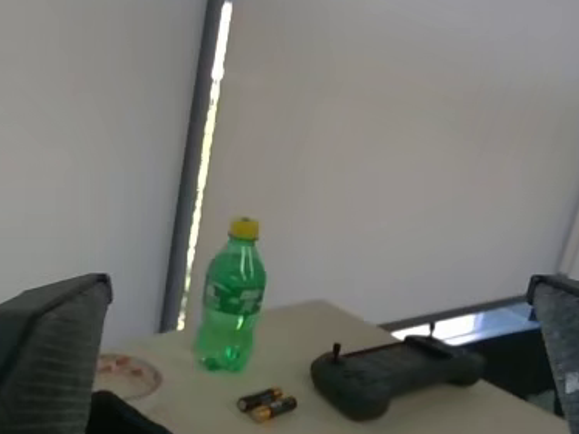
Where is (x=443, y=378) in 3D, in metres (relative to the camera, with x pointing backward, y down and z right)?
(-0.697, 0.185, 0.175)

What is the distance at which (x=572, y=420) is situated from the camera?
91 mm

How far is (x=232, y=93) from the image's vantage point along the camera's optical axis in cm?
94.9

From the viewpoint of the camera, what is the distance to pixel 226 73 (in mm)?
930

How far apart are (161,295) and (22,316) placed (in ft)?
2.99

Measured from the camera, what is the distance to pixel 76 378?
85 millimetres

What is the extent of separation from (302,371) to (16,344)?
0.62 metres

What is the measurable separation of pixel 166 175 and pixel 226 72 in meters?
0.18

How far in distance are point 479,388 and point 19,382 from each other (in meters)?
0.74

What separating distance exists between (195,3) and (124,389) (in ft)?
1.79

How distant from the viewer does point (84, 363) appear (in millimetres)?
88

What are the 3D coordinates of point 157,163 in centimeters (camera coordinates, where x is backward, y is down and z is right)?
(-88.5, -7.7, -19.2)

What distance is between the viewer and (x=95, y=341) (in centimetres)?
9.5

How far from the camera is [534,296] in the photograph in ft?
0.34

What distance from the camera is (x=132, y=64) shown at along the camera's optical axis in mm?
815

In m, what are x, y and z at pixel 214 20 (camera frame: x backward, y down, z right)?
(-0.882, -0.279, -0.108)

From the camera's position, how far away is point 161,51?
838 mm
